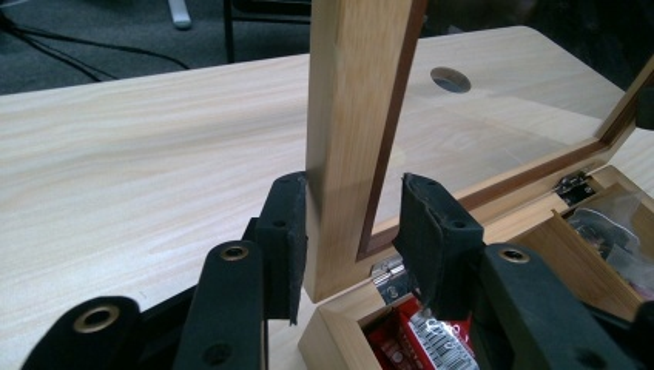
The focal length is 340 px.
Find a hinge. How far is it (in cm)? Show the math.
Position in the image: (573, 188)
Edge pixels: (566, 175), (580, 201)
Size in pixels = √((580 − 566)² + (201 − 175)²) = 30 px
Actual size ≈ 1.9 cm
Depth = focal length × actual size ÷ size in pixels = 340 × 1.9 ÷ 30 = 21.5 cm
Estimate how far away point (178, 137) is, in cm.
27.1
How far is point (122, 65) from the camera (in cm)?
121.8
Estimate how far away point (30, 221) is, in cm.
20.9
